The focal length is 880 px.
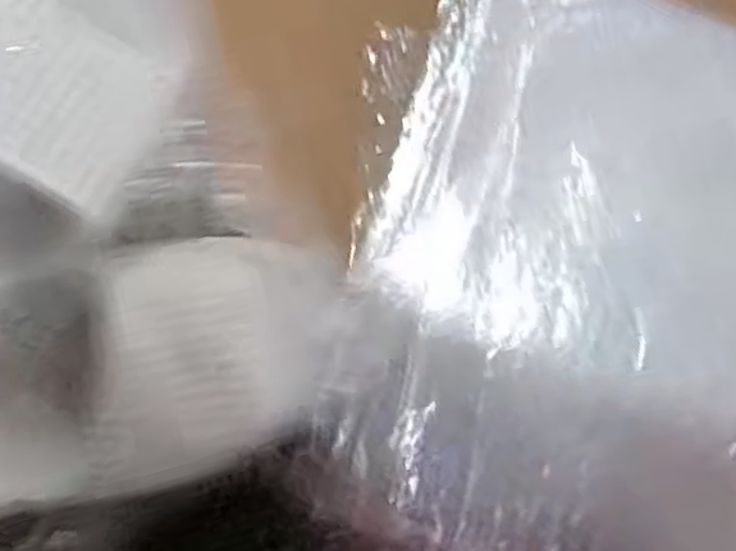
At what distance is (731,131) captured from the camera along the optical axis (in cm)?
56.0

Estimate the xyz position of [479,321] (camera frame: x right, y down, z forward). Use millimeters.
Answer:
(58, 23, 490)

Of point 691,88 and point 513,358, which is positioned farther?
point 691,88

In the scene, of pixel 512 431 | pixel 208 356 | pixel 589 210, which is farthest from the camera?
pixel 589 210

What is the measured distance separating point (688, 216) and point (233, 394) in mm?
296

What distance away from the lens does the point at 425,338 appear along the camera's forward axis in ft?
1.601

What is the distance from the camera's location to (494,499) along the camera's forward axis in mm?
489

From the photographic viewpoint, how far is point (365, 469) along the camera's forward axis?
50.0 centimetres

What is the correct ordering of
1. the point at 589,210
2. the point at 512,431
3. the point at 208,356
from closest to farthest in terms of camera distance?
the point at 208,356
the point at 512,431
the point at 589,210

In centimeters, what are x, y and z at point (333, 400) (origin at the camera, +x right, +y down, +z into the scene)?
(-2.1, 6.8, 49.6)

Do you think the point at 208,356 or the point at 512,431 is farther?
the point at 512,431

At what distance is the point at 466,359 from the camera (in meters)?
0.484

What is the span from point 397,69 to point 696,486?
30.8 centimetres

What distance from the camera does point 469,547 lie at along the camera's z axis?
0.492 metres

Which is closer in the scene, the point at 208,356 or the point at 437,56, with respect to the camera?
the point at 208,356

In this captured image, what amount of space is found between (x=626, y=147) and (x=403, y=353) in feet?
0.637

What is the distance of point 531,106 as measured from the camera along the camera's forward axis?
54.6 cm

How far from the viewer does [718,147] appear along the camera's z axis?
557 millimetres

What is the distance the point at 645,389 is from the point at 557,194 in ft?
0.390

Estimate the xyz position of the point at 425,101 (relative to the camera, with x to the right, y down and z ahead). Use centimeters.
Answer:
(3.4, -10.8, 53.7)

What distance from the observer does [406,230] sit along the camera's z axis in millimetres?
508

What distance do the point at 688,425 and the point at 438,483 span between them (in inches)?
5.32
